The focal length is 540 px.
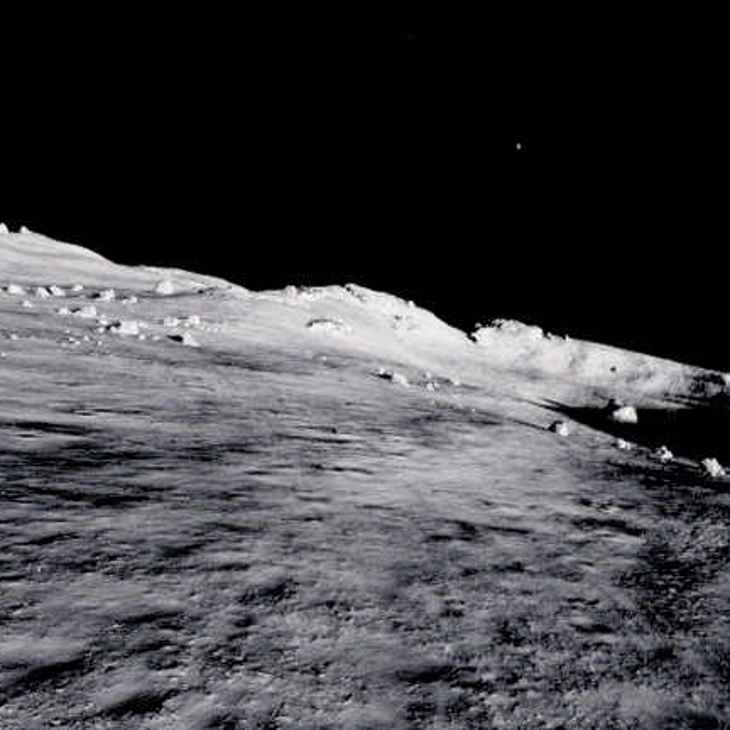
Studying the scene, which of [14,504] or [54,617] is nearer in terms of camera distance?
[54,617]

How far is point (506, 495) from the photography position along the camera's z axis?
21.4 m

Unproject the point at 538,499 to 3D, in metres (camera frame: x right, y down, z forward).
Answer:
(7.10, 5.49, 21.88)

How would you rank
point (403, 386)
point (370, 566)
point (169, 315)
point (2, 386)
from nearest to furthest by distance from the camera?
1. point (370, 566)
2. point (2, 386)
3. point (403, 386)
4. point (169, 315)

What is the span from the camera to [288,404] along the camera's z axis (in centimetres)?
3195

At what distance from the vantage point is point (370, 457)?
76.6ft

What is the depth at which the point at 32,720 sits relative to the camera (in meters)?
5.76

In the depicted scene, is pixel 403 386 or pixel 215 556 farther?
pixel 403 386

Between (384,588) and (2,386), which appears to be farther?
(2,386)

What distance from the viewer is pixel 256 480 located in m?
16.6

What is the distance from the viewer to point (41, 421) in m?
18.5

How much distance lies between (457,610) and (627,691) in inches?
121

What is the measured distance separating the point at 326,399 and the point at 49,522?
2704 cm

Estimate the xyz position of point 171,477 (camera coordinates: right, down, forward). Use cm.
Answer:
(-525, 308, 1527)

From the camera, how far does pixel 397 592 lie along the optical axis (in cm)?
1073

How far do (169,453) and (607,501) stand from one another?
18734 millimetres

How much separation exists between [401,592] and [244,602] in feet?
10.5

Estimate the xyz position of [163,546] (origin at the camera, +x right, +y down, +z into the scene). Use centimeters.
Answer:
(-379, 344, 1063)

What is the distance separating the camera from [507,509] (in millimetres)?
19200

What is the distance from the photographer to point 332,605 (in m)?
9.60

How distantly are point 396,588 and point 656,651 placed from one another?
16.6ft

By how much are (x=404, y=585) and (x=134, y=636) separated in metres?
5.34

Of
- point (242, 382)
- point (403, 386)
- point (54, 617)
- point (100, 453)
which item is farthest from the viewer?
point (403, 386)
